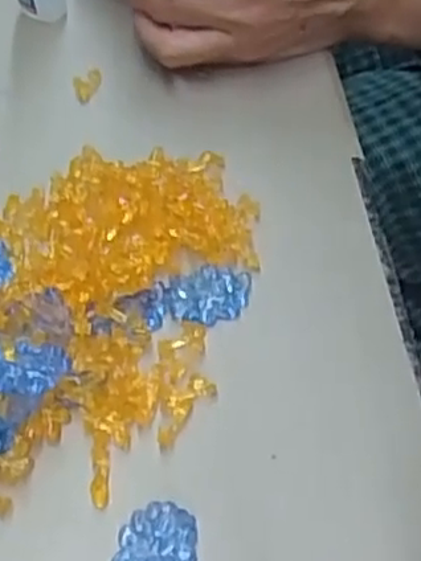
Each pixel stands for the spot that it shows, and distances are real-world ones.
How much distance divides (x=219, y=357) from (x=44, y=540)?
0.345ft

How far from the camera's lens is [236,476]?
1.082 ft

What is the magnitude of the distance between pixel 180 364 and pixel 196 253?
6.1 centimetres

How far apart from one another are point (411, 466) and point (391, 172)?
0.920 feet

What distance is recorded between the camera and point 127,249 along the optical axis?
0.394 meters

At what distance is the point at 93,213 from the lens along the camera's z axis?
1.354ft

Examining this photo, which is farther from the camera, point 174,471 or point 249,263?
point 249,263

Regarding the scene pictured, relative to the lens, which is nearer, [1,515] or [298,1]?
[1,515]

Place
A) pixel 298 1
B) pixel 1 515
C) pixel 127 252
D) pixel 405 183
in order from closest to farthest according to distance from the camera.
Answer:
pixel 1 515 < pixel 127 252 < pixel 298 1 < pixel 405 183

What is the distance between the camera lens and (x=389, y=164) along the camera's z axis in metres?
0.564

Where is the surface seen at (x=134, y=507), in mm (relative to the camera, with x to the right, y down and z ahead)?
(-29, 88, 323)

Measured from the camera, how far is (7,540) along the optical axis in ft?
1.059

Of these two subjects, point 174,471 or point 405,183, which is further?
point 405,183

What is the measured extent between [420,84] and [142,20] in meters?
0.224

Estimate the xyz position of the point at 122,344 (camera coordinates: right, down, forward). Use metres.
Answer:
(-0.038, 0.028, 0.366)

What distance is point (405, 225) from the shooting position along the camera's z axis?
59.1 centimetres

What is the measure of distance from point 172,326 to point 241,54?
177 millimetres

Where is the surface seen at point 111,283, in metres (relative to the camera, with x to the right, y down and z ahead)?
(-0.045, 0.002, 0.382)

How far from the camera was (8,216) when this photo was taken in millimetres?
432

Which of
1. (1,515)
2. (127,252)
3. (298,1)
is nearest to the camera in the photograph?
(1,515)

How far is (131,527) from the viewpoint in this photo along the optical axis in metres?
0.319

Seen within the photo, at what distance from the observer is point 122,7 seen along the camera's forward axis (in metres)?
0.520

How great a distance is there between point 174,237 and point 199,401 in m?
0.088
